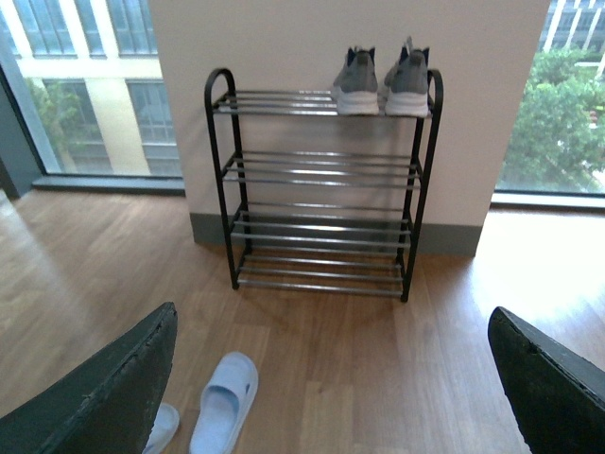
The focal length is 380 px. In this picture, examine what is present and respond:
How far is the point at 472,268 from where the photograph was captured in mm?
1137

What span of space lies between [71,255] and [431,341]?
107.5 centimetres

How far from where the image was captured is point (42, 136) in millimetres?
1576

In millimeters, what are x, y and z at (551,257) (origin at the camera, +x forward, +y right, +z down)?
(1184, 790, 83)

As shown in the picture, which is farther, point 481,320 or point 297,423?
point 481,320

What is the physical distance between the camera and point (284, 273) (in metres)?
1.09

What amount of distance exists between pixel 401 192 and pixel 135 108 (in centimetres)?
109.3

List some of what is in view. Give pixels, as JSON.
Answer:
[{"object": "shoe rack", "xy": [321, 172]}]

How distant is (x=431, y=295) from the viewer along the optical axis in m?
1.03

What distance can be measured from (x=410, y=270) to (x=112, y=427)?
3.136 ft

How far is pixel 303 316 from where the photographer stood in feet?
3.14

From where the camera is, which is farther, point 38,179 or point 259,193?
point 38,179

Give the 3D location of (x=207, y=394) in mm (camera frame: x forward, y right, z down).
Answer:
(751, -191, 328)

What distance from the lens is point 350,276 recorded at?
3.493 feet

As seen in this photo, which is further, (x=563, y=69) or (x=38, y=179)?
(x=38, y=179)

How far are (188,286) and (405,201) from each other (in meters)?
0.68

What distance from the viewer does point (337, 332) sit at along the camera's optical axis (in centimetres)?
91.6

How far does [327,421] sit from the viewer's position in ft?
2.43
